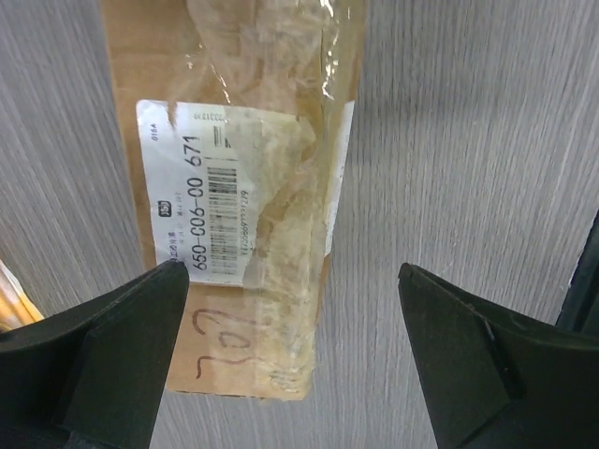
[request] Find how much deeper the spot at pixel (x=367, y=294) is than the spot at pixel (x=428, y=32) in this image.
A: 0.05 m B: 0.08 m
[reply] B
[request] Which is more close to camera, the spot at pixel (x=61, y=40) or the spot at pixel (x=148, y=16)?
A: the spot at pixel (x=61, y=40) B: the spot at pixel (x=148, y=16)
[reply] B
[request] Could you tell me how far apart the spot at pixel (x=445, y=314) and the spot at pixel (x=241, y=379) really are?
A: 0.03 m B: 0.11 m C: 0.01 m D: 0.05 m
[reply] B
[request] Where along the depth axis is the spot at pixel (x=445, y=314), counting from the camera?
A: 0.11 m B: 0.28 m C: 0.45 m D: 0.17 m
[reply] A
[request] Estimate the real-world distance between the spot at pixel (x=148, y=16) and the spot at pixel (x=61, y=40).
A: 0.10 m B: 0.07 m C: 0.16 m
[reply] A
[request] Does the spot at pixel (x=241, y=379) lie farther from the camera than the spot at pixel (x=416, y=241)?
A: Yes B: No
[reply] B
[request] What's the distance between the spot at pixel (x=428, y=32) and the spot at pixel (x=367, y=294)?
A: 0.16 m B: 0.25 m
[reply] A
